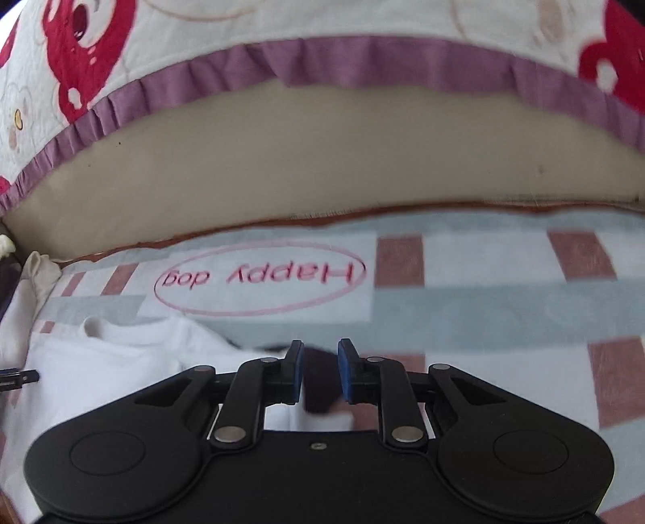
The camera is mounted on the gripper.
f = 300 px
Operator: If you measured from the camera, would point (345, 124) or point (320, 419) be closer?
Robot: point (320, 419)
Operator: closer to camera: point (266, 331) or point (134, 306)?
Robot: point (266, 331)
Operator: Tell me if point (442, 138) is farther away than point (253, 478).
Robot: yes
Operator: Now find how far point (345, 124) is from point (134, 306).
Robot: 35.2 centimeters
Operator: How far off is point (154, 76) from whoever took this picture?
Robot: 21.8 centimeters
